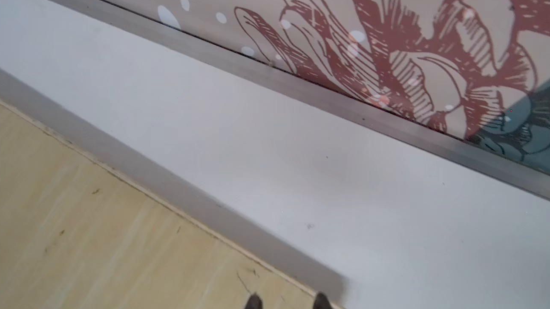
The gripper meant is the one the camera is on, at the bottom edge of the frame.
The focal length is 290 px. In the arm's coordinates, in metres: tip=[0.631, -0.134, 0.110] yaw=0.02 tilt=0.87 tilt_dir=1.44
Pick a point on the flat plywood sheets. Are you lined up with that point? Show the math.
Flat plywood sheets: at (54, 248)
Going straight down, the gripper lands at: (262, 290)
Offset right in the picture ≈ -0.122 m
Offset up in the picture ≈ 0.022 m
Picture right, in the arm's axes = (cos(yaw), sin(yaw)) = (cos(0.02), sin(0.02)) = (1.000, 0.020)
Picture up, in the arm's axes = (-sin(yaw), cos(yaw)) = (-0.020, 1.000)
Move = offset right × picture right + offset up × picture up = -0.122 × (1.000, 0.020) + 0.022 × (-0.020, 1.000) = (-0.122, 0.020) m
Target = tip + move = (0.631, -0.134) + (-0.122, 0.020) = (0.509, -0.114) m
Distance to move = √((-0.122)² + 0.020²) = 0.124 m
Lined up (within 0.02 m)? 0.124 ≥ 0.02, so no
